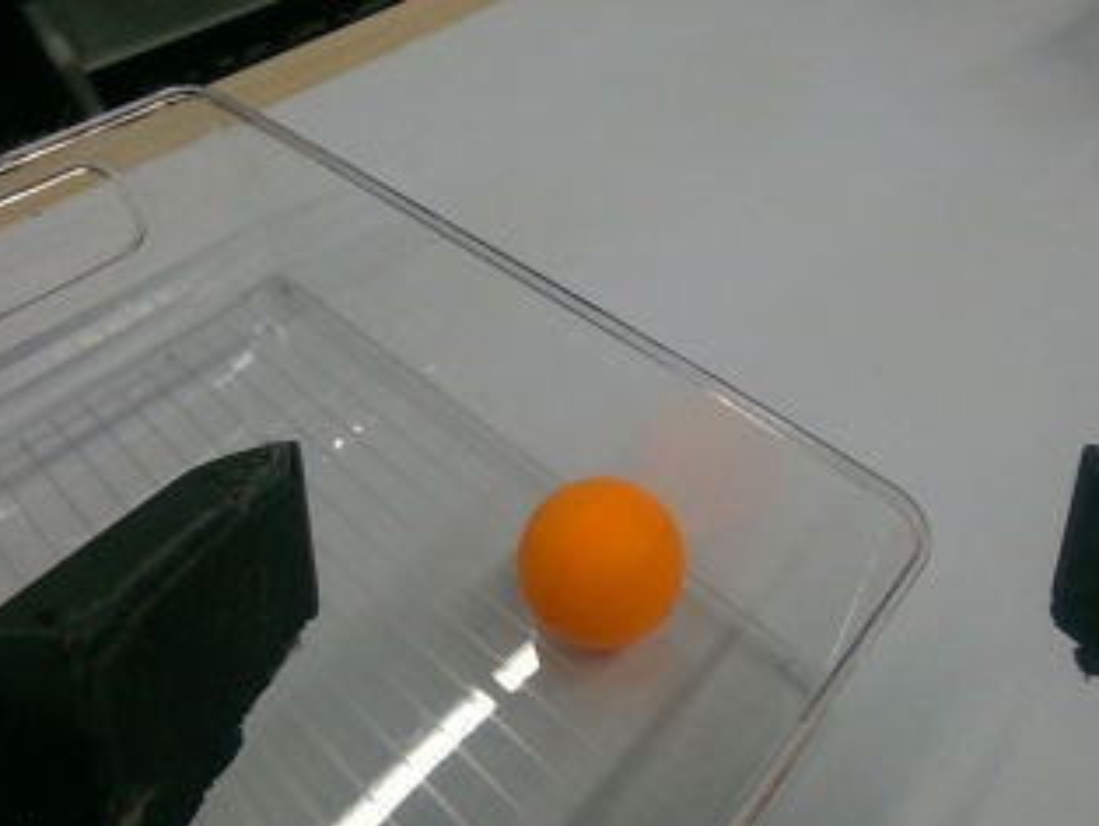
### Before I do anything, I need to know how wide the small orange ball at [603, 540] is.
Just about 3.8 centimetres.

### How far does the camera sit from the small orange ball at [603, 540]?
It's about 16.8 centimetres away.

